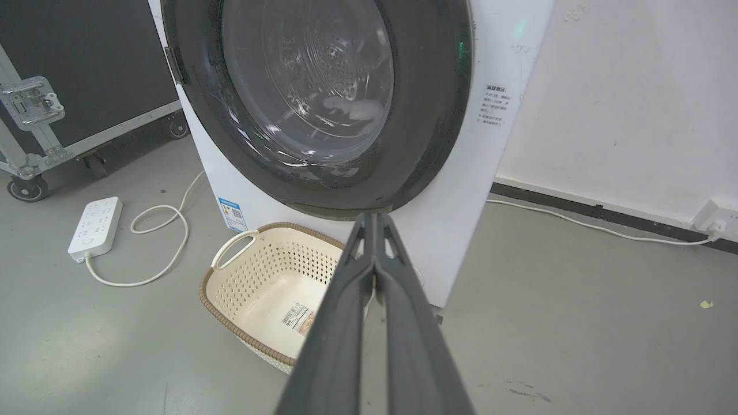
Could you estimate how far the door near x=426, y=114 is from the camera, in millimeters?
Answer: 338
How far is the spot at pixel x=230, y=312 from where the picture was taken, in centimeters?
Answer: 58.2
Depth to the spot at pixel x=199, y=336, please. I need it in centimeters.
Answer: 57.8
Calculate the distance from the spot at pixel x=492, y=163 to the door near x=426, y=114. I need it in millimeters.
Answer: 121
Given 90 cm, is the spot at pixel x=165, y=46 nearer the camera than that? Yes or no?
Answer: Yes.
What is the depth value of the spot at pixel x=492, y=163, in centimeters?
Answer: 38.3
